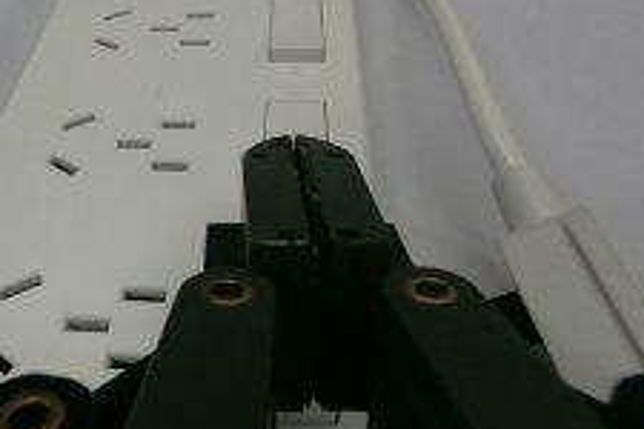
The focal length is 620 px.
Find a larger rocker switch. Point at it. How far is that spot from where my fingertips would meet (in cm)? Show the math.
Where the fingertips would meet: at (288, 187), depth ≈ 11.2 cm
Larger rocker switch: at (296, 18), depth ≈ 16.5 cm
Ahead = object depth − fingertip depth = 16.5 − 11.2 = 5.3 cm
Right of the fingertips ≈ 0.6 cm
Down from the fingertips ≈ -4.2 cm
Distance = √(ahead² + right² + down²) = √(5.3² + 0.6² + (-4.2)²) = 6.8 cm
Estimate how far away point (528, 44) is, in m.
0.196
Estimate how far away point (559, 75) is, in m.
0.185
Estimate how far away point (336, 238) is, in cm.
7.5
